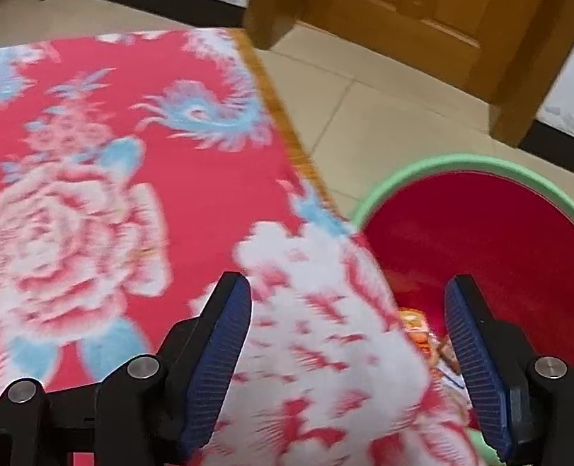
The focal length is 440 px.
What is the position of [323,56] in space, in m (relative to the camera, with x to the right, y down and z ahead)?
(0.113, -0.593, 1.390)

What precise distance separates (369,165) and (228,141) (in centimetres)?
87.3

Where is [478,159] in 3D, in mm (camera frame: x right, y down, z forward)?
(159, -59, 336)

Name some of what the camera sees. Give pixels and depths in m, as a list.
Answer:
- flowery tabletop (43, 216): 0.222 m

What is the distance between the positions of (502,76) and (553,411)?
1.53m

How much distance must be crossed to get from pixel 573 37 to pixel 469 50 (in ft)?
1.38

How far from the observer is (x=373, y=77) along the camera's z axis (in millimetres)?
1362

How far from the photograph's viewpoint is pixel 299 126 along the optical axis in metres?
1.16

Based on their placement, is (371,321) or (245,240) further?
(245,240)

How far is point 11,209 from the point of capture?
221 mm

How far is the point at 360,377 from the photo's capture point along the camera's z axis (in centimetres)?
19.9

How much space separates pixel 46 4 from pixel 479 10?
1633mm

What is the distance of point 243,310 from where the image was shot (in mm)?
117

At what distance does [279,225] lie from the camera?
24.6 centimetres

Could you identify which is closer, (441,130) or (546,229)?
(546,229)

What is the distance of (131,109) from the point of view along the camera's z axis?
0.29 metres

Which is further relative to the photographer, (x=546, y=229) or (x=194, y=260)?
(x=546, y=229)

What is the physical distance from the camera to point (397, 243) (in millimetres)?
386
